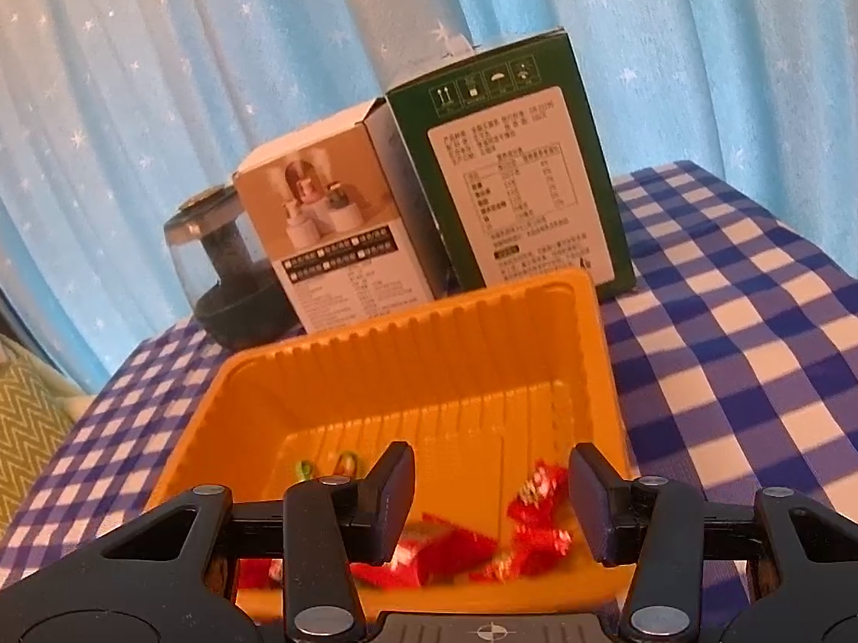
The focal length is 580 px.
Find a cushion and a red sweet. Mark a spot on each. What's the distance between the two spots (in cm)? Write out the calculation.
Cushion: pixel (4, 467), depth ≈ 86.9 cm
Red sweet: pixel (545, 488), depth ≈ 28.0 cm
Difference in the image plane ≈ 108.3 cm
Depth difference = 86.9 - 28.0 = 58.9 cm
Straight-line distance = √(difference in the image plane² + depth difference²) = √(108.3² + 58.9²) = 123.3 cm
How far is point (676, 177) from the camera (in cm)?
60.9
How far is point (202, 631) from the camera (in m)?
0.051
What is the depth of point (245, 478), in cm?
36.2
